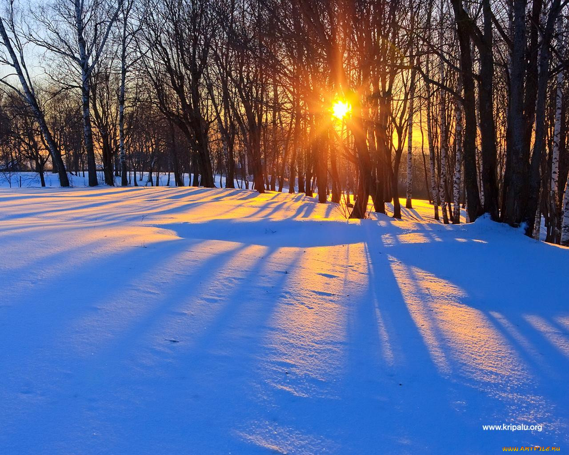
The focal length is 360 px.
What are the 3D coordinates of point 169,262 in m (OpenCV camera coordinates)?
(-1.24, 0.38, 3.82)

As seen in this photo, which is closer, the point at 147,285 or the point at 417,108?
the point at 147,285

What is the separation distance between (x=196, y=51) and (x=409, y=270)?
1739 cm

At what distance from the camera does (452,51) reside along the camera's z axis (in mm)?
11555

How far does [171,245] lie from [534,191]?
22.4ft

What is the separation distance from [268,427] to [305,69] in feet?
32.0

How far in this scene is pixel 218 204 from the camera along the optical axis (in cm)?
1083

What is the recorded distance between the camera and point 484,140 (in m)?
7.32

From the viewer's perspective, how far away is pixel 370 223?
8125 mm

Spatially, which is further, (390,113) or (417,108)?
(417,108)

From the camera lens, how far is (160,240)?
491 centimetres

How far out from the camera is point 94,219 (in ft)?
20.7

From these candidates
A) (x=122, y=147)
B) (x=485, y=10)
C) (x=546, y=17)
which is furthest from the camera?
(x=122, y=147)

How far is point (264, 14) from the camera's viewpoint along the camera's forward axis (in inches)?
395

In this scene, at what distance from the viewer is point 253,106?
18.3 m

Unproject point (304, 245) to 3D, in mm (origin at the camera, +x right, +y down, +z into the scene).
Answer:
(329, 300, 5785)

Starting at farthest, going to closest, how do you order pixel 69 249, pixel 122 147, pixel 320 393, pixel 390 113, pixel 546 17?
pixel 122 147
pixel 390 113
pixel 546 17
pixel 69 249
pixel 320 393

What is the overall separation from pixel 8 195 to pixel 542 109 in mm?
13631

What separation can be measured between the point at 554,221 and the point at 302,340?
624 inches

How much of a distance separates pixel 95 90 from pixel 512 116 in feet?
75.1

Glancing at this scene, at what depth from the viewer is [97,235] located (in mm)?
4762

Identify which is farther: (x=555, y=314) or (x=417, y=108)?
(x=417, y=108)

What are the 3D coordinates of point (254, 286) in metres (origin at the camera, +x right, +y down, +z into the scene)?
(-0.29, 0.57, 3.41)
